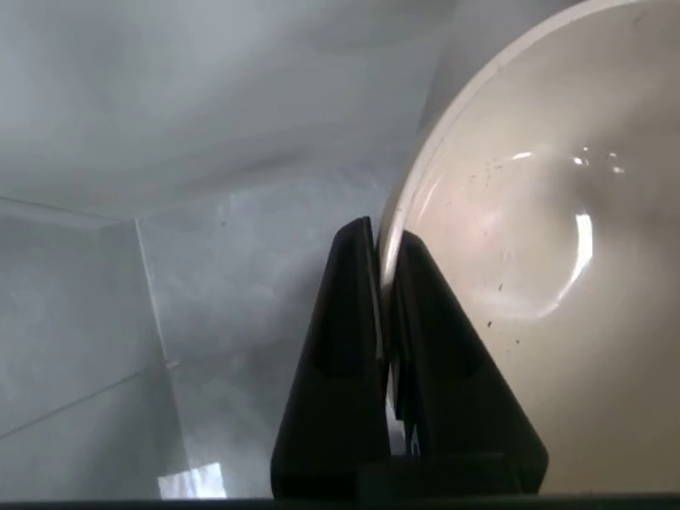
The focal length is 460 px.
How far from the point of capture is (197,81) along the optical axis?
0.973 ft

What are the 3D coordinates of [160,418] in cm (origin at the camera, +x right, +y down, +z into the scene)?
(-26.1, 23.9, 66.5)

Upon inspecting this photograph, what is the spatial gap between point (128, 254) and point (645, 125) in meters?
0.657

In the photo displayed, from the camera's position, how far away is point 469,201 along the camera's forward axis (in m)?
0.156

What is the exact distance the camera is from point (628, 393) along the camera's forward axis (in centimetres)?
16.3

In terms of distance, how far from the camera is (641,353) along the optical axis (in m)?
0.166

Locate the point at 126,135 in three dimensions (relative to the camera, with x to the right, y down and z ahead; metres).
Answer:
(-0.166, -0.093, 0.357)

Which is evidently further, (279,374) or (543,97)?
(279,374)

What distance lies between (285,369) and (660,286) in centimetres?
58.7

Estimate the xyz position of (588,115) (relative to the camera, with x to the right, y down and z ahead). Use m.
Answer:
(0.082, -0.046, 0.150)

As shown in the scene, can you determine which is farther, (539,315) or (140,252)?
(140,252)

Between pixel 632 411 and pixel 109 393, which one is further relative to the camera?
pixel 109 393

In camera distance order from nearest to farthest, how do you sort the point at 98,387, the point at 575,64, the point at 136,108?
the point at 575,64
the point at 136,108
the point at 98,387

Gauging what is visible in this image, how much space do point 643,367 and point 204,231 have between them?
0.600 m

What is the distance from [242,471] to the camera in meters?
0.712

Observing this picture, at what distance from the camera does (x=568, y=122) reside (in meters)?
0.151

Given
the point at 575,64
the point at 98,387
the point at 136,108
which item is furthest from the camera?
the point at 98,387

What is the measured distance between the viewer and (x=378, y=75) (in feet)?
1.145

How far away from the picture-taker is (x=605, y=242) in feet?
0.558

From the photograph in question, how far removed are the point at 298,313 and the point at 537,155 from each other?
1.813 feet

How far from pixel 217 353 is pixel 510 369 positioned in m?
0.589

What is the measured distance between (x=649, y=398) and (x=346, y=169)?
53.9 cm

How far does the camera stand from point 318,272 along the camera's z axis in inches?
26.62
